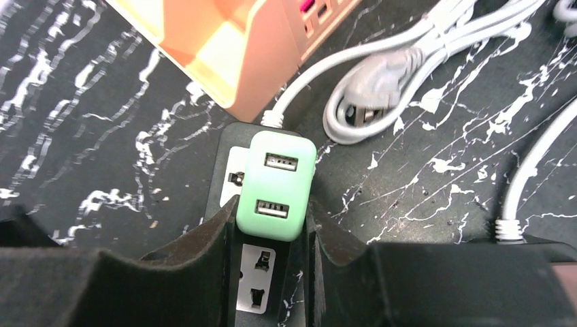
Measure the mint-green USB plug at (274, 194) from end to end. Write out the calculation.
True size ≈ 4.5 cm
Opposite edges: (266, 238), (286, 134)
Size in the image = sqrt((286 - 266)^2 + (238 - 134)^2) = 106 px
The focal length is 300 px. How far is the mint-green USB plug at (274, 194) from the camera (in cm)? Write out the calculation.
Depth = focal length * true size / size in the image = 300 * 4.5 / 106 = 12.7 cm
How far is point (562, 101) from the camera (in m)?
0.196
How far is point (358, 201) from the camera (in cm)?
21.6
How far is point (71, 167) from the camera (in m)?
0.277
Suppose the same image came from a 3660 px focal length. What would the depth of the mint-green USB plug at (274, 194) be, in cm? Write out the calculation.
Depth = focal length * true size / size in the image = 3660 * 4.5 / 106 = 155.4 cm
